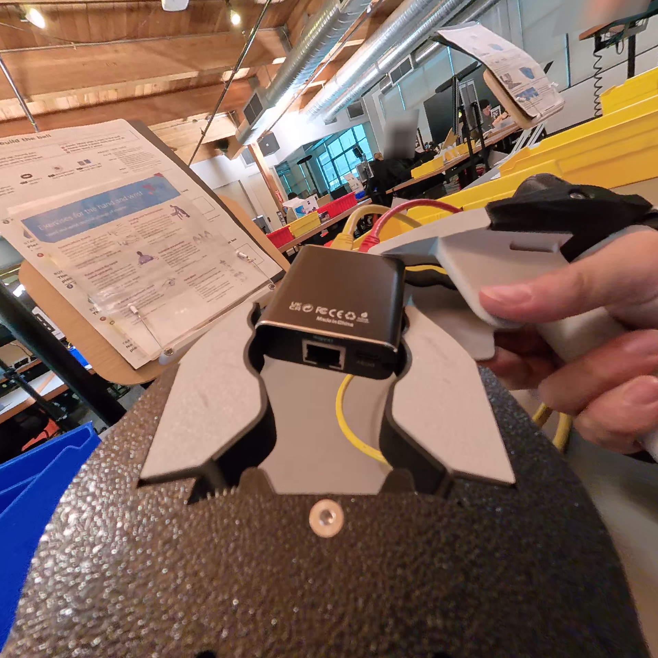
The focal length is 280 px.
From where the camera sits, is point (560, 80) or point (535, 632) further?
point (560, 80)

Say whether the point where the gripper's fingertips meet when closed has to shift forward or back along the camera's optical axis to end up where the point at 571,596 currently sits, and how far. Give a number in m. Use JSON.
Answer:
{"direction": "back", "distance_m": 0.100}

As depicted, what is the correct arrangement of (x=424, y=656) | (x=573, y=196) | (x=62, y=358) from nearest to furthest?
(x=424, y=656) → (x=573, y=196) → (x=62, y=358)

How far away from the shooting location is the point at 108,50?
10.440 ft

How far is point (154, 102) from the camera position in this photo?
4.426 meters

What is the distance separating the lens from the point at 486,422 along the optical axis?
71 millimetres

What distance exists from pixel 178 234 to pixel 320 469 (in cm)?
43.8

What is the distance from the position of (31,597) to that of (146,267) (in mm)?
468

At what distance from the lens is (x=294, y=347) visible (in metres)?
0.104

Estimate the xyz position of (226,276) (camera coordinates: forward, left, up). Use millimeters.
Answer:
(469, 174, 89)

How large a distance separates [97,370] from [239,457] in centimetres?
40.2

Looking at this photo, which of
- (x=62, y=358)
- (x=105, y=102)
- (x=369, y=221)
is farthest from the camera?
(x=105, y=102)

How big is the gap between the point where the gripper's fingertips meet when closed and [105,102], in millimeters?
6164

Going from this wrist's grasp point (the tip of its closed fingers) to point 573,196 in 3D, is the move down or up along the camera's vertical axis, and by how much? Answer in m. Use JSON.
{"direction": "up", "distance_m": 0.047}

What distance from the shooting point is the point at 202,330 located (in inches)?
15.87

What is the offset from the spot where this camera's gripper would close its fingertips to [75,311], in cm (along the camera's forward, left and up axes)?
(22.6, 33.8, 1.3)

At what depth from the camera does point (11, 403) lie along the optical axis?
4.141 ft

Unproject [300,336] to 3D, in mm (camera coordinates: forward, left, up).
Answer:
(100, 10, -3)

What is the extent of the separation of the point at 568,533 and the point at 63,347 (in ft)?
2.956

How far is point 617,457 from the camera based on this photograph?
15.7 centimetres

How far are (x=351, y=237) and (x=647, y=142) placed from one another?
0.620 meters

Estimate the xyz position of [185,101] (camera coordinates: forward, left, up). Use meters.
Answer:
(4.653, 2.417, 3.839)

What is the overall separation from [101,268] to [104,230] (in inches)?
2.63

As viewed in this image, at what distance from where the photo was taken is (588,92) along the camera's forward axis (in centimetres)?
421.0

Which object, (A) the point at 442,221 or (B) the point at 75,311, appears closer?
(A) the point at 442,221

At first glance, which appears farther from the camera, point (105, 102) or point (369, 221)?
point (105, 102)

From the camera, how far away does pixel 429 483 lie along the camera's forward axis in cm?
6.6
